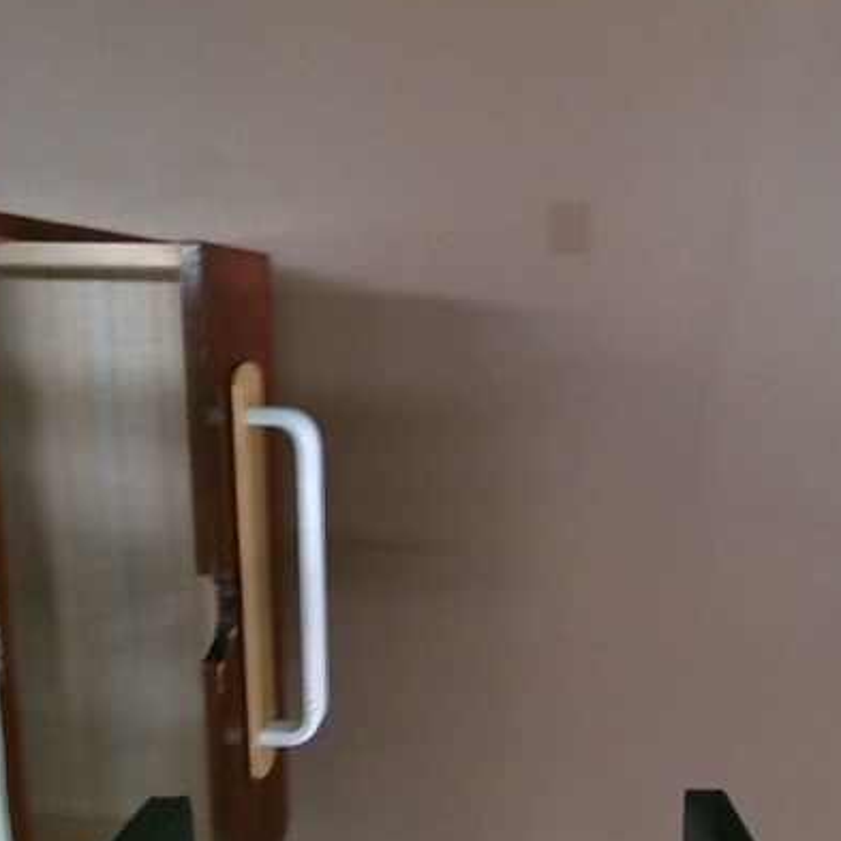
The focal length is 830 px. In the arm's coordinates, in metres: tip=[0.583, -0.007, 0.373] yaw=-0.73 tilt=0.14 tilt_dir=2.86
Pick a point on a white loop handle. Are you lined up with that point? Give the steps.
White loop handle: at (285, 732)
Going straight down, the gripper lands at: (545, 449)
Error right in the picture ≈ -0.124 m
Error up in the picture ≈ -0.123 m
Picture right, in the arm's axes = (cos(yaw), sin(yaw)) = (cos(-0.73), sin(-0.73)) = (0.745, -0.667)
Picture up, in the arm's axes = (-sin(yaw), cos(yaw)) = (0.667, 0.745)
Move = error right × picture right + error up × picture up = -0.124 × (0.745, -0.667) + (-0.123) × (0.667, 0.745) = (-0.174, -0.009) m
Target = tip + move = (0.583, -0.007) + (-0.174, -0.009) = (0.409, -0.016) m
Distance to move = √((-0.174)² + (-0.009)²) = 0.174 m
Lined up (within 0.02 m)? 0.174 ≥ 0.02, so no
